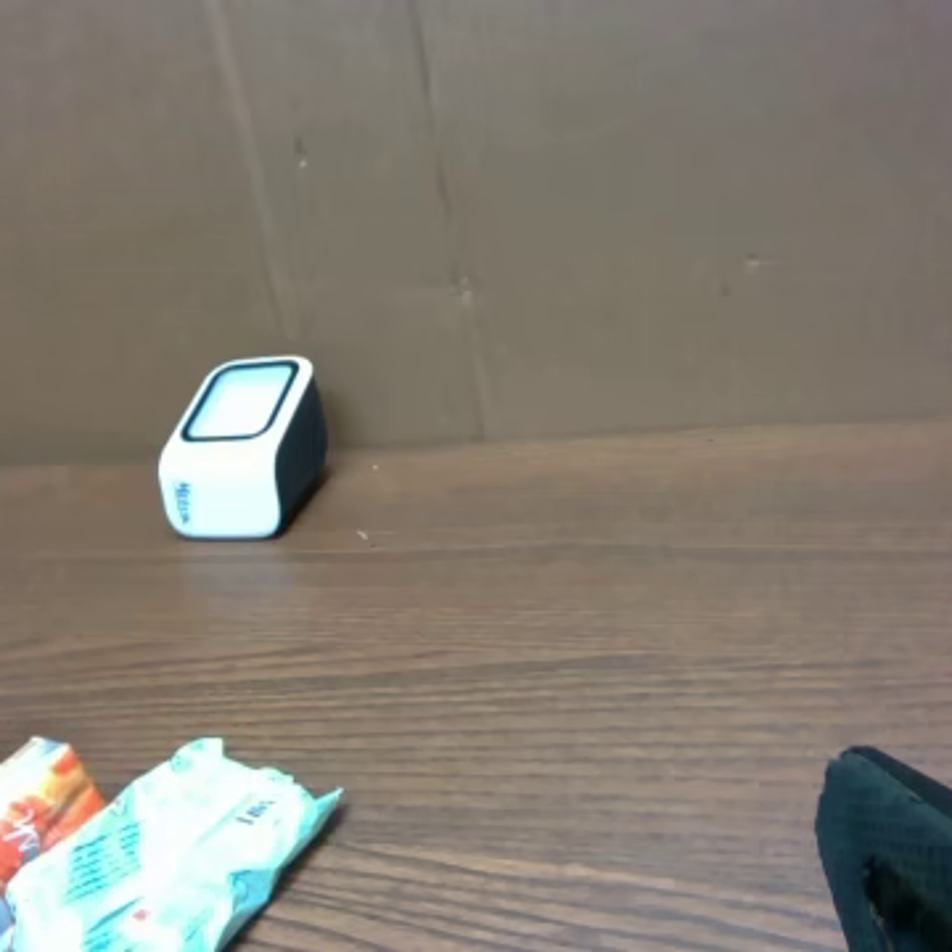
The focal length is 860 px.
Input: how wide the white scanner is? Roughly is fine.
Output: Approximately 4 inches.
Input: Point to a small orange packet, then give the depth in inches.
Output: x=30, y=810, 12 inches
